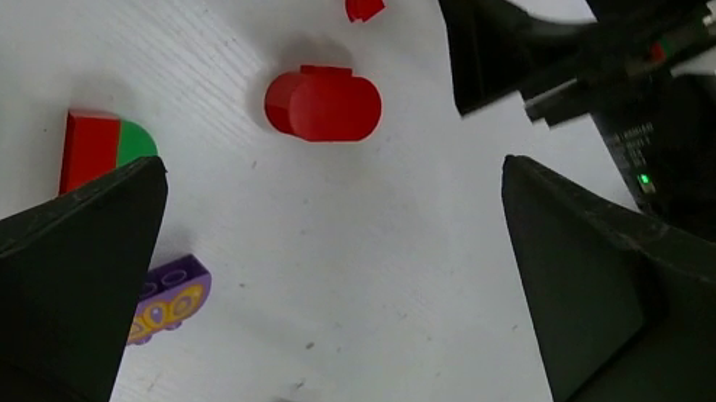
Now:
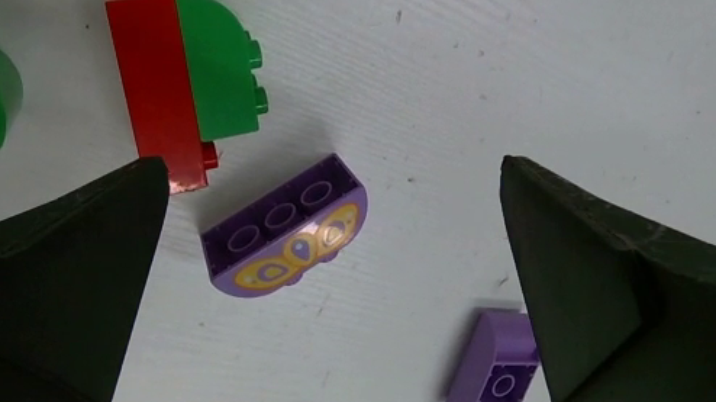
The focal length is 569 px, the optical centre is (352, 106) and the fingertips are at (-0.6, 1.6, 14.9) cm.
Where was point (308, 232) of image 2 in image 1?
[164, 301]
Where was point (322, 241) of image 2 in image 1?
[172, 310]
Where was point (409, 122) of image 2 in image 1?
[249, 241]
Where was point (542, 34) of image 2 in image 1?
[347, 196]
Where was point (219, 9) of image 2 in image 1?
[146, 135]
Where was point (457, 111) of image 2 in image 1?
[283, 239]
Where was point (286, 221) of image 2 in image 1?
[149, 292]
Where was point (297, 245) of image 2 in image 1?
[154, 310]
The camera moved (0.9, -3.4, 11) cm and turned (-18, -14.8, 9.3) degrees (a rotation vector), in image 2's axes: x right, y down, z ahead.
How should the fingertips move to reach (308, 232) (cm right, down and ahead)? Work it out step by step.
Match in image 1: (164, 301)
Lens distortion: small
Without the rotation = (164, 301) rotated by (18, 14.8, -9.3) degrees = (340, 124)
Parallax in y = 124 - 232 = -108 px
Pixels from centre = 124 - 106 = 18 px
Depth = (focal length · move down - pixels from centre · move ahead) / parallax = (569 · (-3.4) - 18 · 11) / (-108) = (-1934.6 - 198) / (-108) = -2132.6 / (-108) = 19.7 cm
Right of the camera = (x - centre x) · depth / focal length = (308 - 352) · 19.7 / 569 = -1.5 cm
Down from the camera = (y - centre y) · depth / focal length = (232 - 106) · 19.7 / 569 = 4.4 cm
Offset = (right, down, depth) - fingertips = (-1.5, 4.4, 19.7) - (-0.6, 1.6, 14.9) = (-0.9, 2.8, 4.8) cm
Between the fingers? no
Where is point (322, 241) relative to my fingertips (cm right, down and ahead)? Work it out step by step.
Match in image 1: (172, 310)
Lens distortion: small
Without the rotation = (172, 310) rotated by (18, 14.8, -9.3) degrees = (349, 131)
Parallax in y = 131 - 241 = -110 px
Pixels from centre = 131 - 106 = 25 px
Depth = (focal length · move down - pixels from centre · move ahead) / parallax = (569 · (-3.4) - 25 · 11) / (-110) = (-1934.6 - 275) / (-110) = -2209.6 / (-110) = 20.1 cm
Right of the camera = (x - centre x) · depth / focal length = (322 - 352) · 20.1 / 569 = -1.1 cm
Down from the camera = (y - centre y) · depth / focal length = (241 - 106) · 20.1 / 569 = 4.8 cm
Offset = (right, down, depth) - fingertips = (-1.1, 4.8, 20.1) - (-0.6, 1.6, 14.9) = (-0.5, 3.2, 5.2) cm
Between the fingers? no
